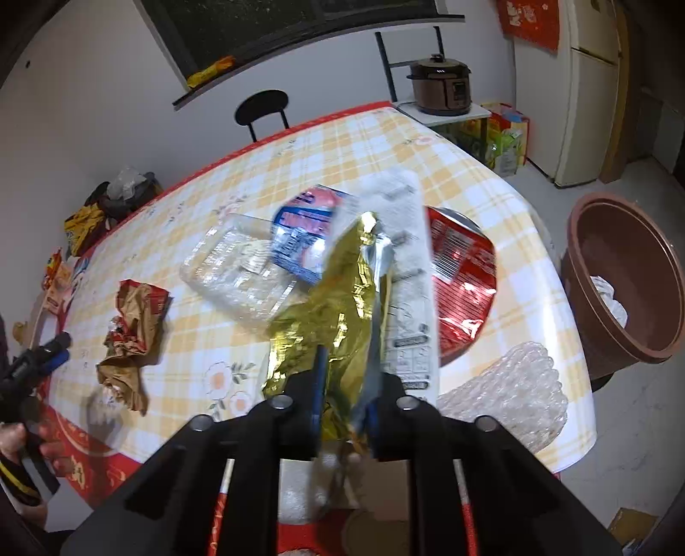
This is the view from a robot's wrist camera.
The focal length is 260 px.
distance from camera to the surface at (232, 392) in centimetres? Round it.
Roughly 22 centimeters.

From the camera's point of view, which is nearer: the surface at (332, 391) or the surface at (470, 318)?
The surface at (332, 391), it seems.

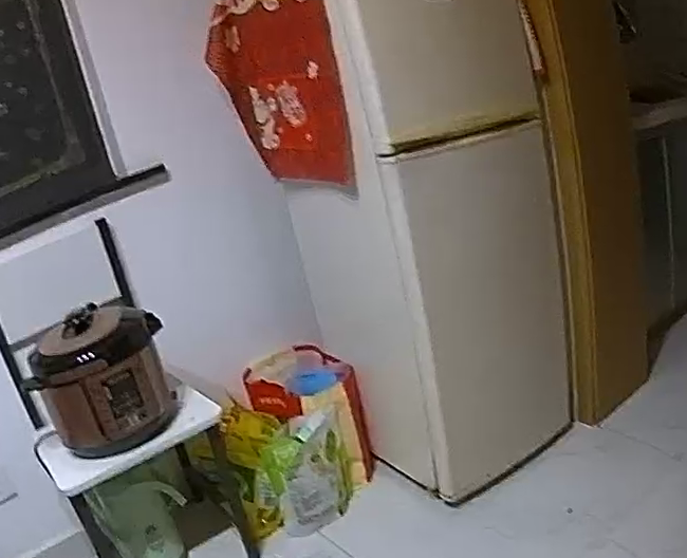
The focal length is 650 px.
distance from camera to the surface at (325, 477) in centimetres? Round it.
Roughly 156 centimeters.

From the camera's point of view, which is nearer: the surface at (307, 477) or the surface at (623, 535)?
The surface at (623, 535), it seems.

